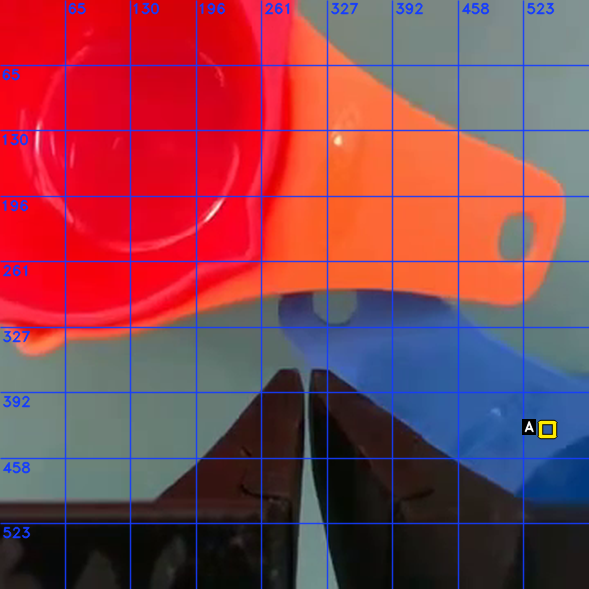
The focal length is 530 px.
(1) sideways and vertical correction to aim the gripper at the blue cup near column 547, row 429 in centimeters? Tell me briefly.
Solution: Adjust 5 centimetres right and 1 centimetre down.
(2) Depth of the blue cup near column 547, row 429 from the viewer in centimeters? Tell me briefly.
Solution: Maybe 11 centimetres.
